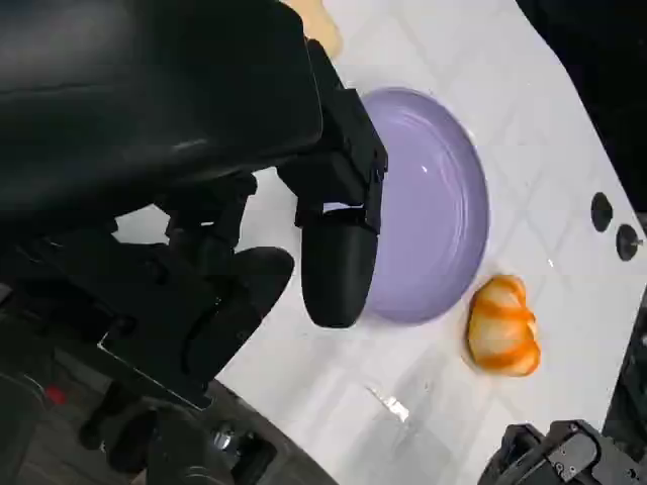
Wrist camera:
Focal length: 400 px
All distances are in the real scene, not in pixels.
Point [581, 82] and point [571, 263] sit about 45.1cm from each other.
Point [440, 271] and point [308, 352] sit about 14.9cm from each other.
Point [281, 395] and point [432, 433] sit about 17.0cm from each other.
In this image, the depth of point [571, 263] is roughly 51.8cm.
Of the two, point [281, 395] and point [589, 368], the one nearest the camera is point [281, 395].
For point [308, 352] versus point [581, 82], closer to the camera is point [308, 352].
By my estimate, point [440, 271] is 37.2cm from the camera.
